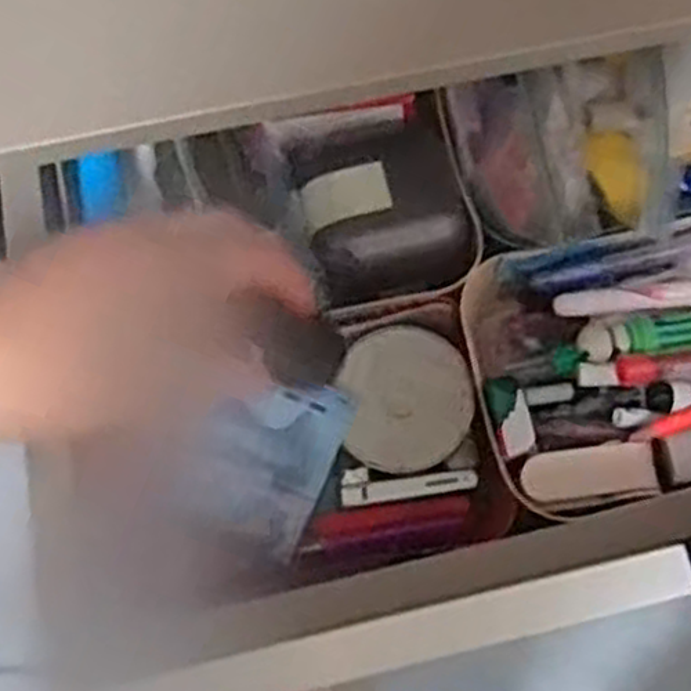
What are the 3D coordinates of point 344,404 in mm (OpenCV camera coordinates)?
(0, 27, 502)

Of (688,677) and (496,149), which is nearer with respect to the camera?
(496,149)

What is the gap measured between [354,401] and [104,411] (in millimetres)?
166

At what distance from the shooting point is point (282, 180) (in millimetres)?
526

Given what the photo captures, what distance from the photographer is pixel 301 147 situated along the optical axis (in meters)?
0.525

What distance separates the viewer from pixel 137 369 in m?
0.366

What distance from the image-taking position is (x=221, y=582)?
529mm

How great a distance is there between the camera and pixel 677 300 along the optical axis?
1.645 feet

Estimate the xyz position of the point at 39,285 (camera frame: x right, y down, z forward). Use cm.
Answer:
(-10.0, -2.1, 35.4)

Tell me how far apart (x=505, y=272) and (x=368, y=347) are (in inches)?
3.44

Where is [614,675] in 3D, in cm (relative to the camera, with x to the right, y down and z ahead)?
(33.7, 41.1, 131.2)

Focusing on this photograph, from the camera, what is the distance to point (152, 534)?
52.2 centimetres

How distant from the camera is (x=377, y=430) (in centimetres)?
50.8

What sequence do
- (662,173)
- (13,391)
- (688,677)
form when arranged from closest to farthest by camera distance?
(13,391) → (662,173) → (688,677)

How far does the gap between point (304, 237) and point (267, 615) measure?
17.4 cm

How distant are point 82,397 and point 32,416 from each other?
0.017 m

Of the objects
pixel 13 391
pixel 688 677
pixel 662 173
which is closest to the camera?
pixel 13 391

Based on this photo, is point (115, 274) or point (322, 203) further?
point (322, 203)

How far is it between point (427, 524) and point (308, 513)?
0.062 metres

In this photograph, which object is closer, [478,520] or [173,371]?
[173,371]

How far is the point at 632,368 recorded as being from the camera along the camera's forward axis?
1.576 ft

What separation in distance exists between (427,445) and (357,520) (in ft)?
0.169

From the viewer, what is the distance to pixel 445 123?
514 millimetres
